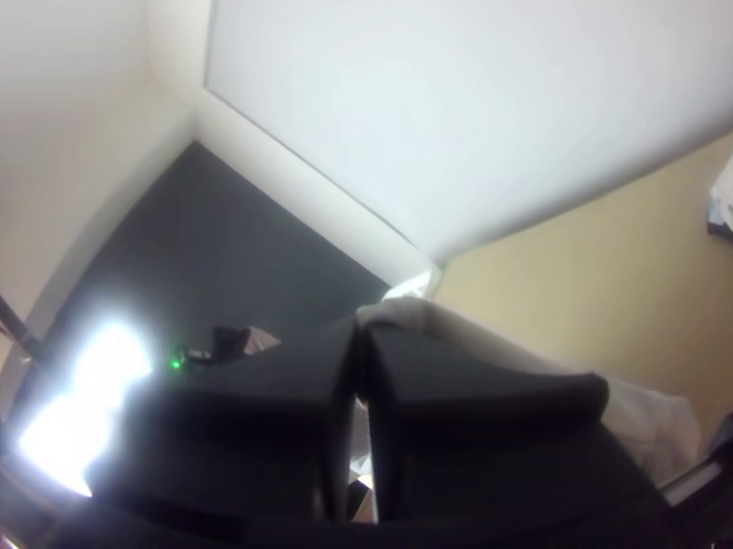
The photo places the point at 390,212 at a depth of 151.7 cm.
The estimated distance from the point at 283,275 to the point at 390,212 is 78.9 cm.
The point at 132,50 appears at a camera distance of 110.8 cm.
Between the point at 131,62 and the point at 628,128, the distance is 199.3 cm.
The actual distance between the point at 132,50 and the point at 637,106 is close to 194.6 cm.
Checking the point at 283,275 against the point at 131,62, the farther from the camera turns out to be the point at 283,275.
Relative to the camera, the point at 636,309 sits at a depth of 44.1 cm.
Judging by eye, the point at 628,128 is 62.6 cm from the camera.
